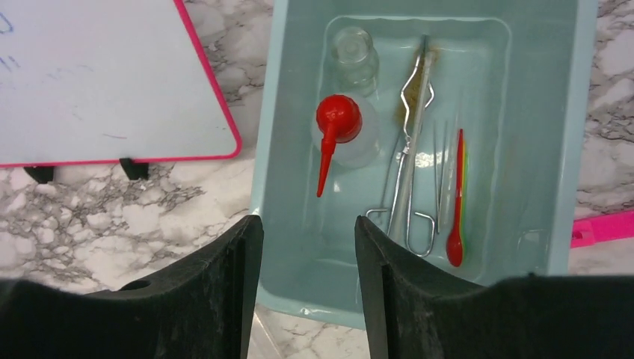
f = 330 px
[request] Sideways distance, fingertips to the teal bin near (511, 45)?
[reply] Something like 187 millimeters right.
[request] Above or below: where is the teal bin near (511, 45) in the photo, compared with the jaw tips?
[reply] In the photo, the teal bin near (511, 45) is above the jaw tips.
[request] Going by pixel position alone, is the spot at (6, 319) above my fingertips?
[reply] Nope.
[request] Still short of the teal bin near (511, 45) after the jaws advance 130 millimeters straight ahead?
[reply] yep
